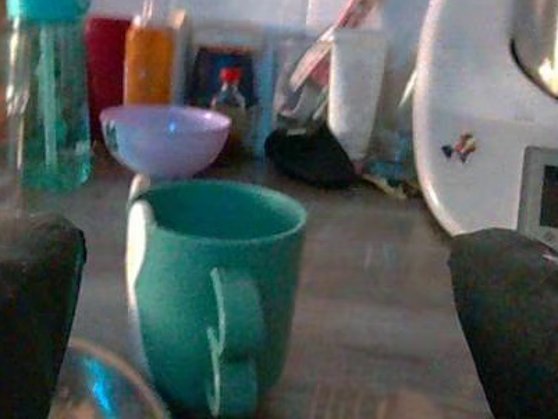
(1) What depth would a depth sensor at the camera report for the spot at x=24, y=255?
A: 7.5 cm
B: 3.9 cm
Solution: A
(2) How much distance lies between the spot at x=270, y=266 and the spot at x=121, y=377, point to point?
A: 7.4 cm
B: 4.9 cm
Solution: A
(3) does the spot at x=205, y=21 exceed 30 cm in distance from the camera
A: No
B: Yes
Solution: B
